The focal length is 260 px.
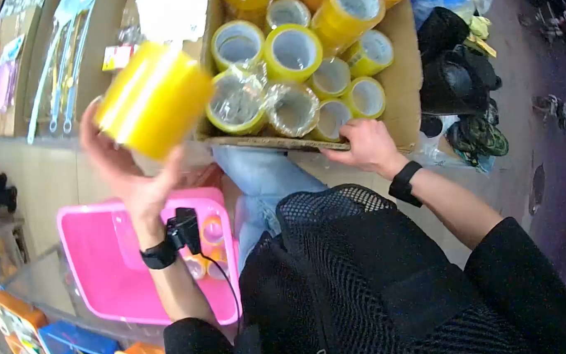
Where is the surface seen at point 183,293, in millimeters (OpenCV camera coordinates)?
(-134, 166, 312)

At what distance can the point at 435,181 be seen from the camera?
1.024 feet

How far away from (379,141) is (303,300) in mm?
261

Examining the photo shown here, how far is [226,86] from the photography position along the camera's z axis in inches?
13.55

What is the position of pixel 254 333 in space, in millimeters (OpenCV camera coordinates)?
(-34, 222, 311)

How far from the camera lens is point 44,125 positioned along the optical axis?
458 millimetres

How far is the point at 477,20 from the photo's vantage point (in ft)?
1.619

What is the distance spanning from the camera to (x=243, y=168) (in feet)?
1.958

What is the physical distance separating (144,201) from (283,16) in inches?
18.71

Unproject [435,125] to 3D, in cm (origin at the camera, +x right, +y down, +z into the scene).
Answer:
(40.9, -12.7, 58.1)

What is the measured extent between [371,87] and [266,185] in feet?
1.079

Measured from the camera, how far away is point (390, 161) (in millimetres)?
385

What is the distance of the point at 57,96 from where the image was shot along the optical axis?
410 millimetres

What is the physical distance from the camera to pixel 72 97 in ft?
1.342

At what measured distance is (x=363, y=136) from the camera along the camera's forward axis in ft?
1.271
